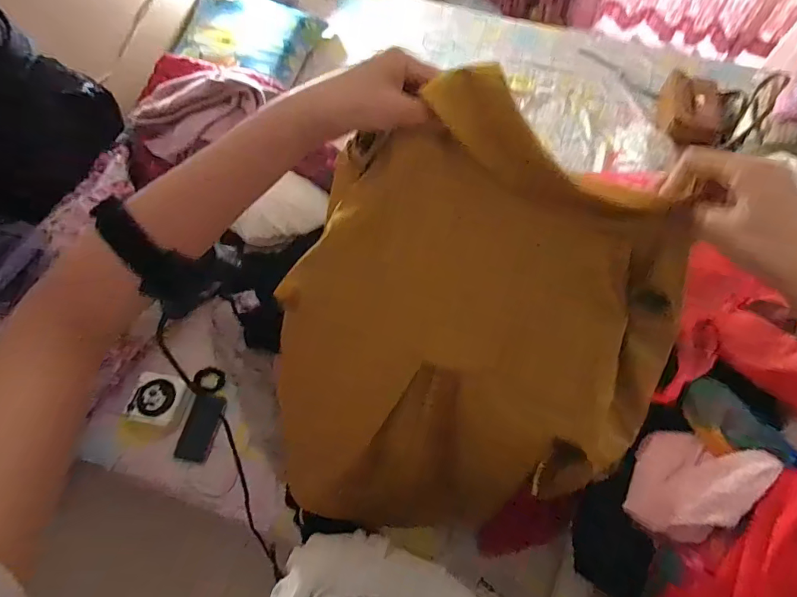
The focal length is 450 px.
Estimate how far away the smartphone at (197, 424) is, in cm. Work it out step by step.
Edges: (213, 394), (187, 463)
Real span parallel to the image plane: about 16.6 cm
Span in pixels = sqrt((213 - 187)^2 + (463 - 394)^2) = 74 px
Distance = focal length * real span / span in pixels = 450 * 16.6 / 74 = 100.9 cm
